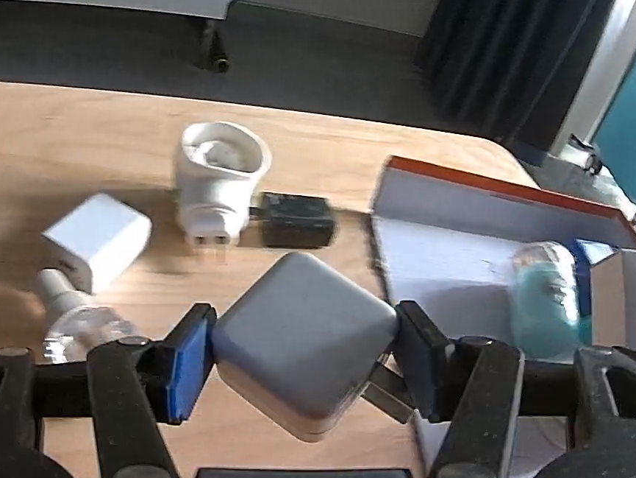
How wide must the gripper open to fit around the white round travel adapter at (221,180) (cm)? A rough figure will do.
The white round travel adapter at (221,180): about 5 centimetres.

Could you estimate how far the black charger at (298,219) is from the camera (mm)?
The camera is 348 millimetres from the black charger at (298,219).

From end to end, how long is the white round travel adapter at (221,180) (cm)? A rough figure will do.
7 centimetres end to end.

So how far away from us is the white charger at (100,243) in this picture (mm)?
It's 276 millimetres away.

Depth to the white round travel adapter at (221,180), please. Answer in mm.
It's 313 millimetres away.

